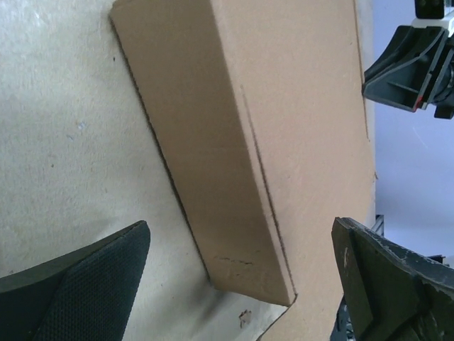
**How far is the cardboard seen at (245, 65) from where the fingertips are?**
Something like 7.5 cm.

